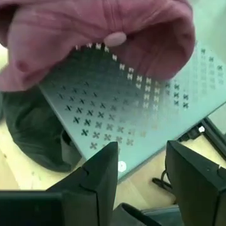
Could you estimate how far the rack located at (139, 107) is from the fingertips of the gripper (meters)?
about 0.115 meters
